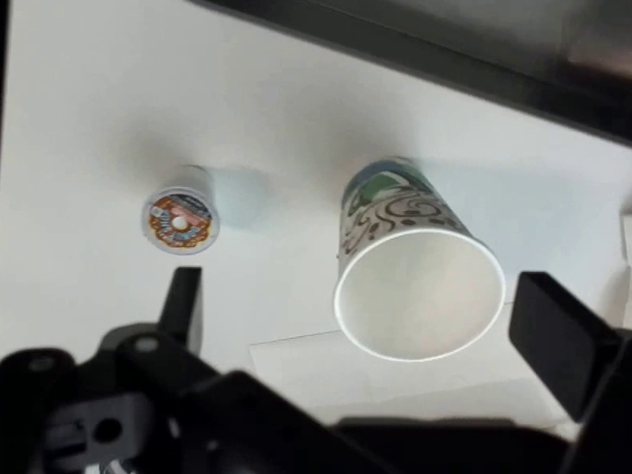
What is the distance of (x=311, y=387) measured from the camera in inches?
20.06

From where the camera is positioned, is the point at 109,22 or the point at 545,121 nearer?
the point at 109,22

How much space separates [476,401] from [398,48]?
30.5 centimetres

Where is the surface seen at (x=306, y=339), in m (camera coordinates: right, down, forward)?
(-0.008, 0.083, 0.478)

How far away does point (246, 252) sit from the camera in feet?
1.417

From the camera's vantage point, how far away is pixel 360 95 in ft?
1.218

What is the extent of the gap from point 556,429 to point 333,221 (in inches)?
11.22

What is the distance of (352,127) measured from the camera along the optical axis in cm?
38.3

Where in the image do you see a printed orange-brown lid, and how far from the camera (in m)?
[179,216], 0.357 m

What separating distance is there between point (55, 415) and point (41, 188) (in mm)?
344

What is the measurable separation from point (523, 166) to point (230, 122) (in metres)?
0.196

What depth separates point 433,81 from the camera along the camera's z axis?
371mm

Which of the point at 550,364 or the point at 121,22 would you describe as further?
the point at 121,22

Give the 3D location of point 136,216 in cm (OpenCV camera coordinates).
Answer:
(-13.0, -1.5, 41.0)

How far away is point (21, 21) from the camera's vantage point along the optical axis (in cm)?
33.5

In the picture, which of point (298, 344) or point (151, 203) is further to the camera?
point (298, 344)

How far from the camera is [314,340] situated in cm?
48.0

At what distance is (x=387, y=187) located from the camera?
1.157 feet
